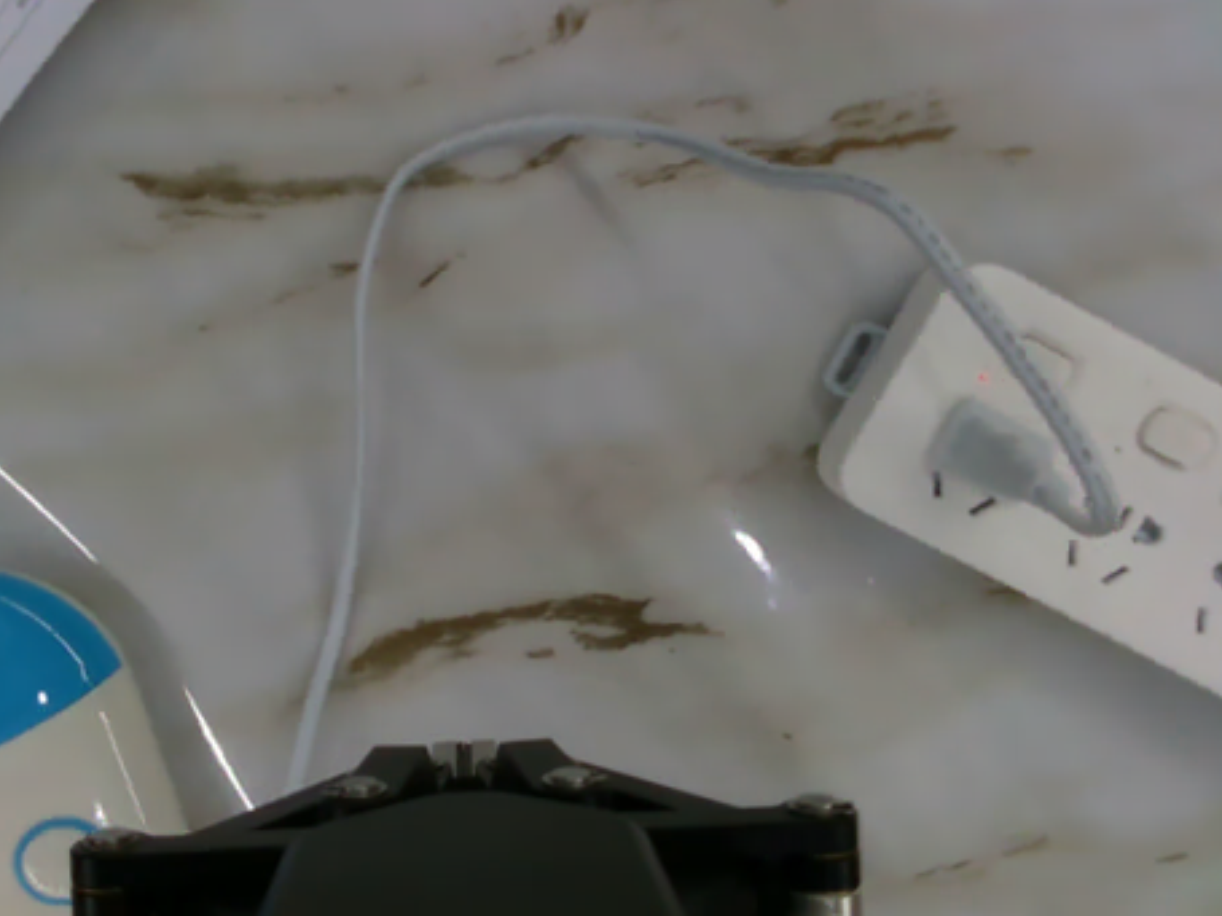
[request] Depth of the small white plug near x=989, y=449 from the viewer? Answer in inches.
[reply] About 12.7 inches
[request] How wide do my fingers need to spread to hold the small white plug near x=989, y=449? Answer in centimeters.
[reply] About 1.8 centimeters
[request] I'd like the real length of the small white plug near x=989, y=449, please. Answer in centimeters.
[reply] About 3.7 centimeters
